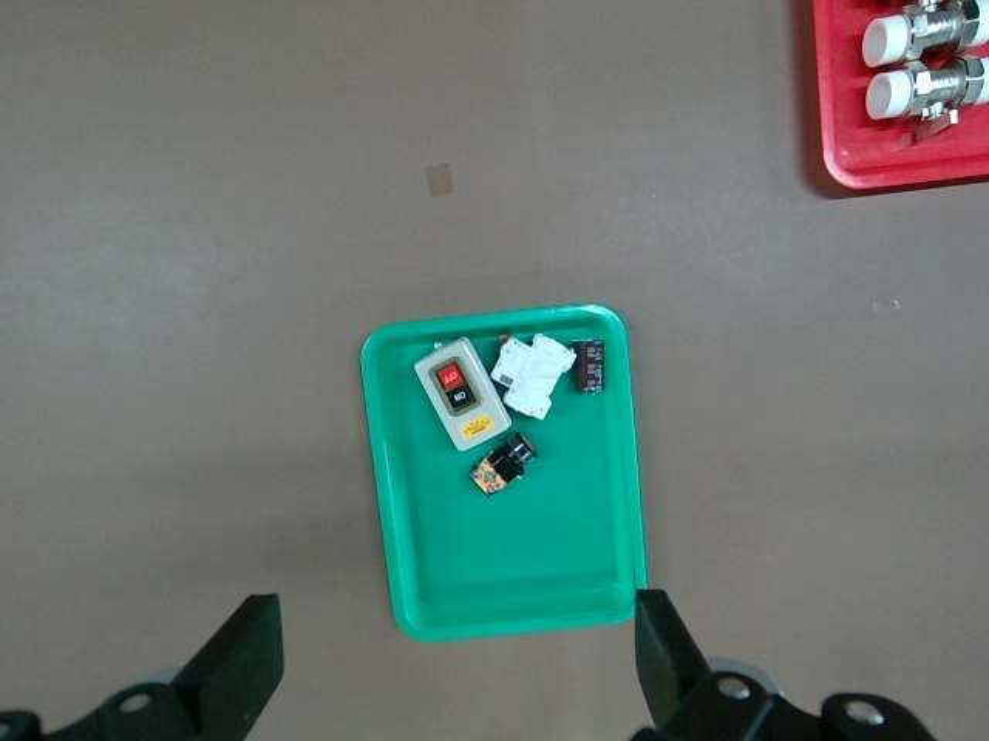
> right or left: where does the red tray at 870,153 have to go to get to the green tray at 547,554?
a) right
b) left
b
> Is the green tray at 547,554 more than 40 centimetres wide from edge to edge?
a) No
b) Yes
a
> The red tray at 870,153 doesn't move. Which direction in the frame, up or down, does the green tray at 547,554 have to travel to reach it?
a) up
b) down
a
